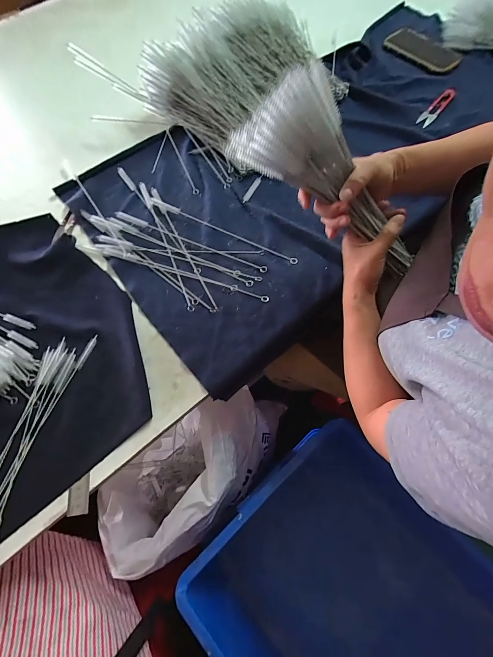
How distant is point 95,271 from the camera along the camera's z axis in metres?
0.514

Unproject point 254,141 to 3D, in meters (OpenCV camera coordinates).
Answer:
(0.009, -0.196, 0.321)

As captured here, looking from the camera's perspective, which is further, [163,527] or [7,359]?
[163,527]

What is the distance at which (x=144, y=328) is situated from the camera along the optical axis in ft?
1.552

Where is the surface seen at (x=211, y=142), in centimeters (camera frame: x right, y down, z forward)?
(-6.8, -36.3, 59.8)

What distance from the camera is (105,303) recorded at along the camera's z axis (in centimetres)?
48.2

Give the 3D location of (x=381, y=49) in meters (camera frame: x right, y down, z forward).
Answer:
(0.300, -0.621, 0.680)

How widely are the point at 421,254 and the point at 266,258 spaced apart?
0.227 m

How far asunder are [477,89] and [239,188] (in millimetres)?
506

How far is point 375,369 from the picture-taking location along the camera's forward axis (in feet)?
1.291

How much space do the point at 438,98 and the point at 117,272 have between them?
27.66 inches

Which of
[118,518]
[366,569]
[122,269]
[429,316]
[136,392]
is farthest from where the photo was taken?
[366,569]

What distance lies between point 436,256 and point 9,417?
585 millimetres

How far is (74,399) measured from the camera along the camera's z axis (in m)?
0.435

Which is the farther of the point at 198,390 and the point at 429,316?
the point at 198,390

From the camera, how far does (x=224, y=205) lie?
1.820 ft

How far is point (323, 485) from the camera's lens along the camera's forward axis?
28.73 inches

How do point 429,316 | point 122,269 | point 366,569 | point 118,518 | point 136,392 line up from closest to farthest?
1. point 429,316
2. point 136,392
3. point 122,269
4. point 118,518
5. point 366,569

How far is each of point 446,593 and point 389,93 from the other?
3.493 ft

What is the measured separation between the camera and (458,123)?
591 mm

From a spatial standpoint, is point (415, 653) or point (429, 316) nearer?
point (429, 316)

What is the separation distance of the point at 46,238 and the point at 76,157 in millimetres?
202

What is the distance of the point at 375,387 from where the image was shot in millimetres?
388
